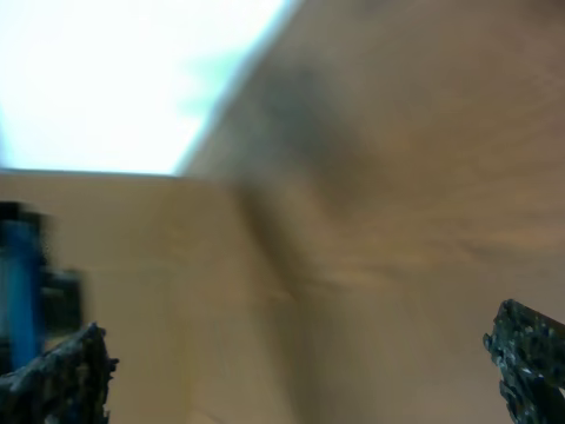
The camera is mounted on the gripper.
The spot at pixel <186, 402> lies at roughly 843 millimeters from the camera.
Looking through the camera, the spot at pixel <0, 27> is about 458 millimeters away.
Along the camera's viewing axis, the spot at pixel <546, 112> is 214 millimeters out.
